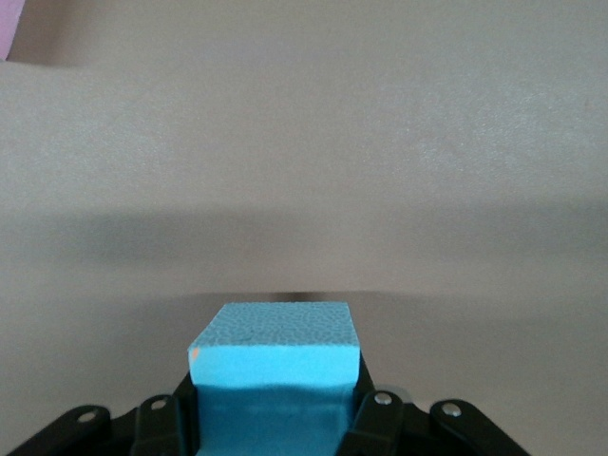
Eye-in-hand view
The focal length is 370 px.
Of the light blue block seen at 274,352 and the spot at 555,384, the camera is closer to the light blue block seen at 274,352.
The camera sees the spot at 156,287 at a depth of 21.7 cm.
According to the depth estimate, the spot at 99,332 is 22.2 cm from the camera.
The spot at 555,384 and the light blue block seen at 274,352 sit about 18.9 cm from each other.
